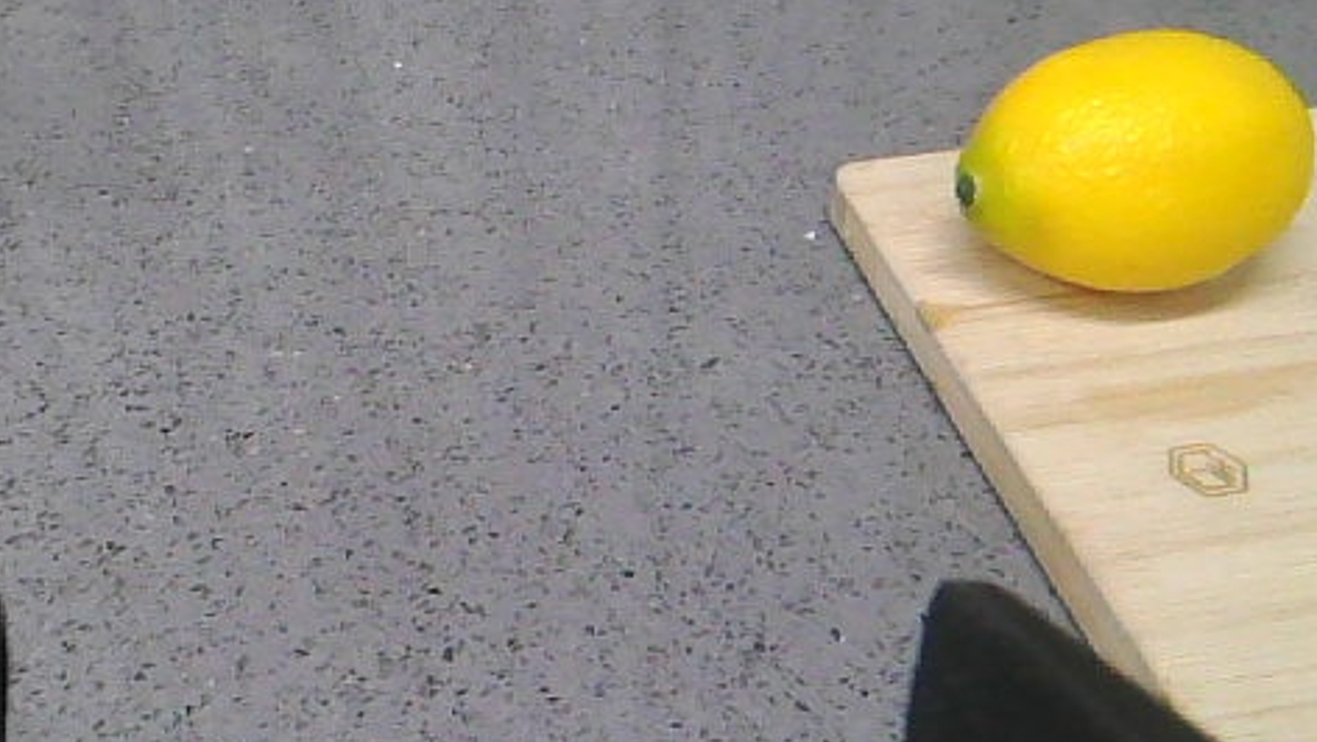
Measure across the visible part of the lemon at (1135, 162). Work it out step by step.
True size ~ 6.4 cm
Edge pixels: (1135, 32), (1135, 291)
Size in pixels = 291 - 32 = 259 px
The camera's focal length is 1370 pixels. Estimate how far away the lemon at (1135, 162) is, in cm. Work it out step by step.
Depth = focal length * true size / size in pixels = 1370 * 6.4 / 259 = 33.9 cm
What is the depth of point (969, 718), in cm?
10.5
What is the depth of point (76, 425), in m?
0.365
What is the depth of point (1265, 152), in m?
0.326
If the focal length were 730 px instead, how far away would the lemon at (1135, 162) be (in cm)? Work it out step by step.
Depth = focal length * true size / size in pixels = 730 * 6.4 / 259 = 18.0 cm
